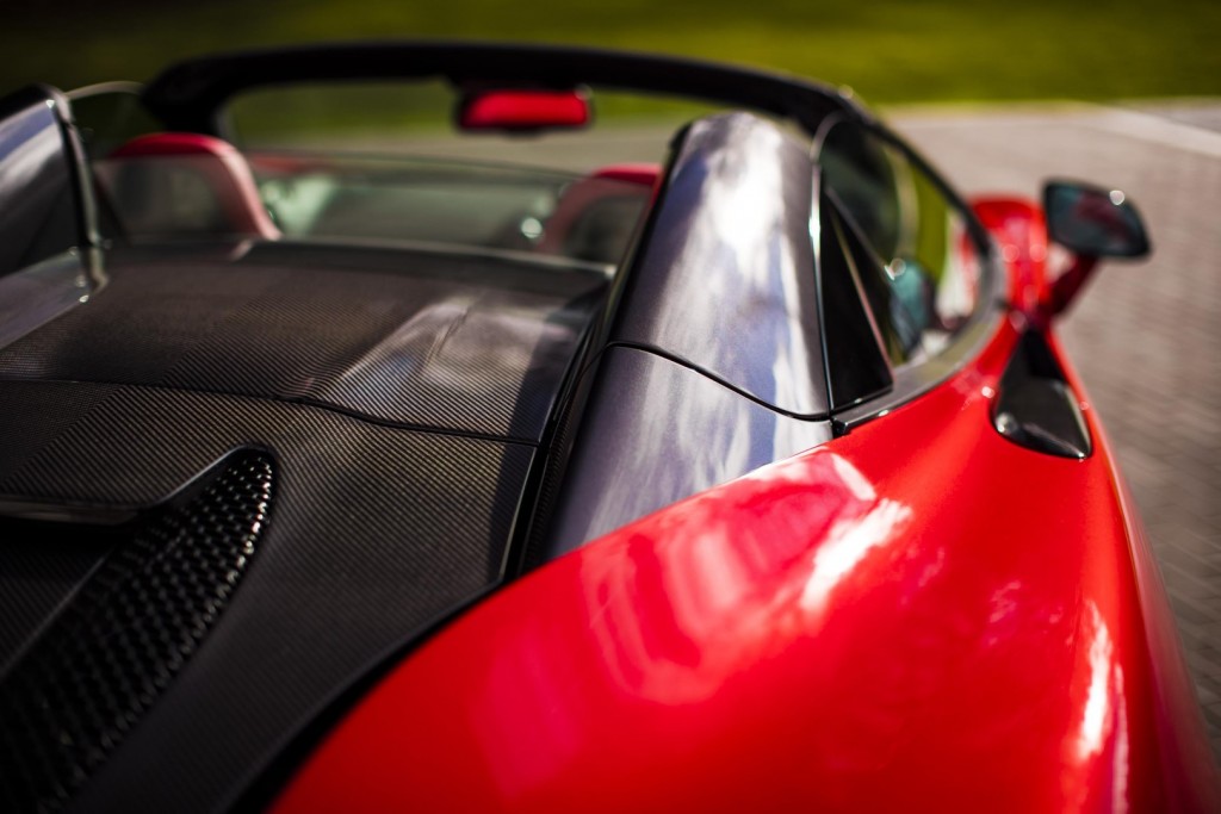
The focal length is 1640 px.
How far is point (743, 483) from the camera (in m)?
1.629
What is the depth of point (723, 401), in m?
1.680
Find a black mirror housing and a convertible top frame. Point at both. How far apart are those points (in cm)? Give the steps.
Black mirror housing: pixel (1092, 219), depth ~ 260.1 cm
Convertible top frame: pixel (479, 64), depth ~ 272.9 cm
Offset across the image ~ 101.7 cm
Depth offset = 272.9 - 260.1 = 12.8 cm
Total distance = sqrt(offset across the image**2 + depth offset**2) = sqrt(101.7**2 + 12.8**2) = 102.5 cm
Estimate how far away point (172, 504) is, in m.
1.582
